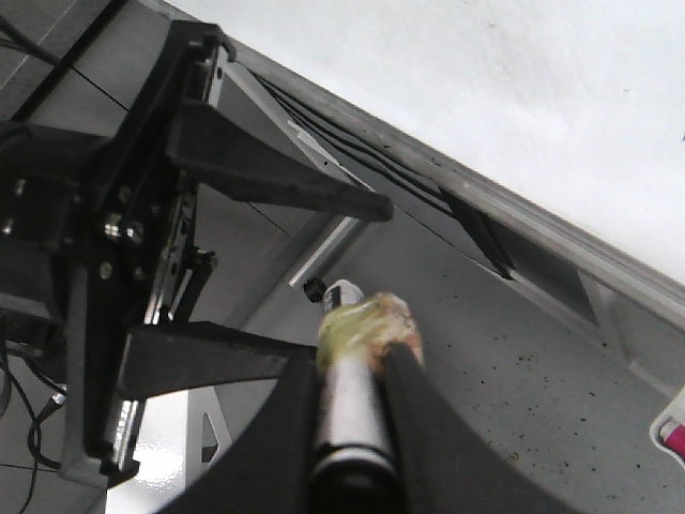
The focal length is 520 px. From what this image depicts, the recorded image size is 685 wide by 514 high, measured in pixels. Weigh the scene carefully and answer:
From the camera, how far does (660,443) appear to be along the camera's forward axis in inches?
13.29

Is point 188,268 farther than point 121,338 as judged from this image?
Yes

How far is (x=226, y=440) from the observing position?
1.809 feet

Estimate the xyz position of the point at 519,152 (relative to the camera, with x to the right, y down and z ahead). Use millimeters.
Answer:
(89, -48, 272)

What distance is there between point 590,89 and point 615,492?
0.931 m

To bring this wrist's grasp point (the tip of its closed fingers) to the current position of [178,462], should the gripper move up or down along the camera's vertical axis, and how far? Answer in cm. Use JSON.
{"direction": "down", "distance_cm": 16.4}

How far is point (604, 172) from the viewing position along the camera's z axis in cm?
23.7

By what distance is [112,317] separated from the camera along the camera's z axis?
0.569ft

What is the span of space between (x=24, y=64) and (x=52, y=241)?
873 millimetres

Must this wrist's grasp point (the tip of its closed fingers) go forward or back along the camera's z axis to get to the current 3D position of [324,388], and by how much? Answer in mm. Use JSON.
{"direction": "back", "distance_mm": 25}

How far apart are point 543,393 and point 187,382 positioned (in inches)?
39.87

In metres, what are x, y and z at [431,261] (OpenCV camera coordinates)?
(0.214, 0.040, 1.316)

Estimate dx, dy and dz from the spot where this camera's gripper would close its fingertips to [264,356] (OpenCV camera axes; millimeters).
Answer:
(-28, 5, 56)

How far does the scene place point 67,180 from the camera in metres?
0.159

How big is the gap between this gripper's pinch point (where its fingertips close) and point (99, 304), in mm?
94

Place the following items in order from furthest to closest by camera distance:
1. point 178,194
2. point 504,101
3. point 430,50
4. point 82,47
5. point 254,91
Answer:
point 254,91 → point 82,47 → point 430,50 → point 504,101 → point 178,194

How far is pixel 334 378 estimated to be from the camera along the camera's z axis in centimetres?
9.3

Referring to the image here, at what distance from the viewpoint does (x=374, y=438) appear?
0.079 m

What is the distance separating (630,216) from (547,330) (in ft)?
3.070

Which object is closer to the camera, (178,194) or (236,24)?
(178,194)

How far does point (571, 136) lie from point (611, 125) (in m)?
0.020

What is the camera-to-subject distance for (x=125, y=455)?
7.13 inches

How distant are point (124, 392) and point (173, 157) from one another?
81 mm

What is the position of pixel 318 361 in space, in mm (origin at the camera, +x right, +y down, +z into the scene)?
(-6, 23, 103)

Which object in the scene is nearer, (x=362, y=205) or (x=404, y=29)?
(x=362, y=205)

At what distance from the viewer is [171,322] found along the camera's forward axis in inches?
7.40

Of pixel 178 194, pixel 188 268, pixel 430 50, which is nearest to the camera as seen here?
pixel 178 194
